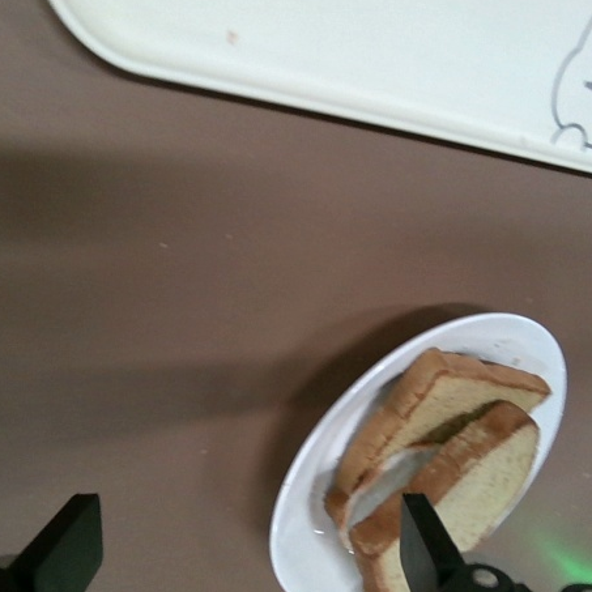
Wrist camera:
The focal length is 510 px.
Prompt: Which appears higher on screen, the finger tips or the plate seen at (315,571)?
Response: the finger tips

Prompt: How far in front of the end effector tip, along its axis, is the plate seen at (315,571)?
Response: 13.9 centimeters

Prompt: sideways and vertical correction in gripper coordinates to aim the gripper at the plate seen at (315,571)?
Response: 3.0 centimeters right and 11.1 centimeters down

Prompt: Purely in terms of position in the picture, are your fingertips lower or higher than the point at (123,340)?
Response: lower

